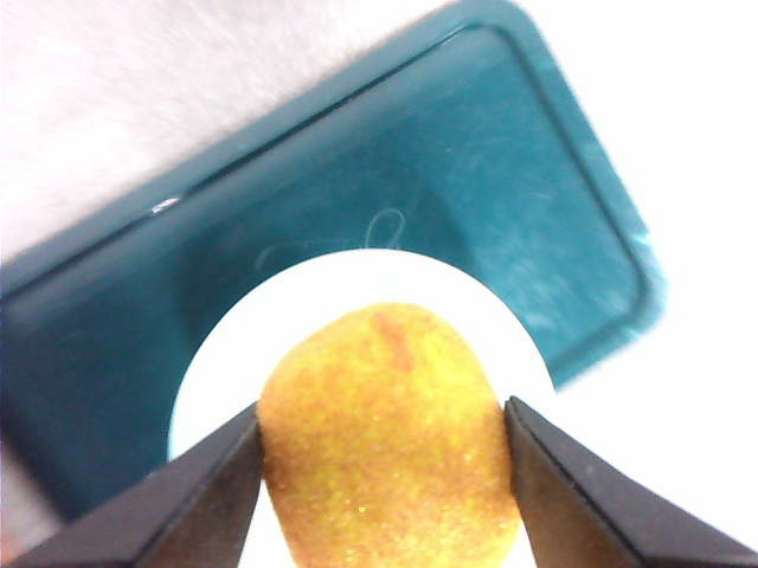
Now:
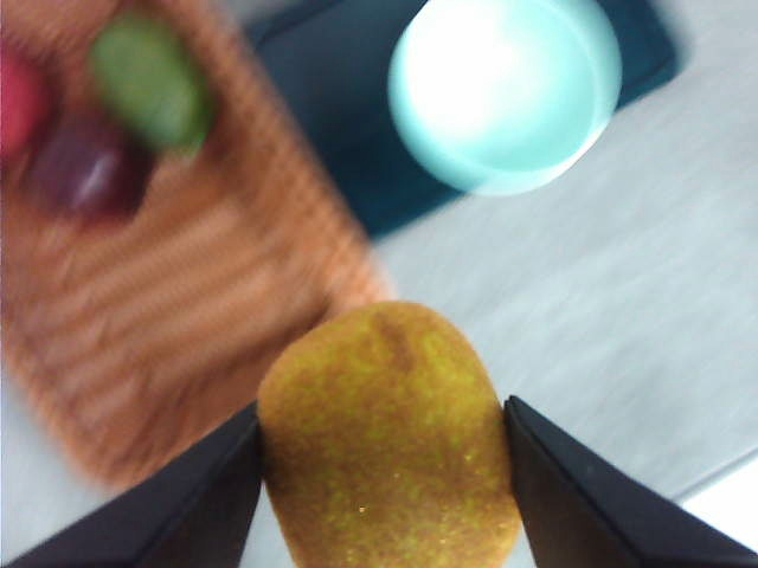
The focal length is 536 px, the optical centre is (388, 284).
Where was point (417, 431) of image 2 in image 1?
moved
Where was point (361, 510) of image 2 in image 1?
moved
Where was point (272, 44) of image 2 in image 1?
[17, 310]
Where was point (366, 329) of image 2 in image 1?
moved
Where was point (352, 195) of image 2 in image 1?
hidden
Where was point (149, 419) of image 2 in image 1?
out of view
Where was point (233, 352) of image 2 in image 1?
out of view
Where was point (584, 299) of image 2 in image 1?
out of view
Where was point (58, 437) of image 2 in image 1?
out of view
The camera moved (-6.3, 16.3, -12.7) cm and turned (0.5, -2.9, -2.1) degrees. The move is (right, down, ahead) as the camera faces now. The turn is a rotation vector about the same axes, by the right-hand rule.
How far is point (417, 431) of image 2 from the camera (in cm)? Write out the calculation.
In image 1: it moved, so can't triangulate
Depth by eye ≈ 10.4 cm
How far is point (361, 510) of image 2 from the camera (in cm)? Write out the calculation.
In image 1: it moved, so can't triangulate
Depth by eye ≈ 10.3 cm
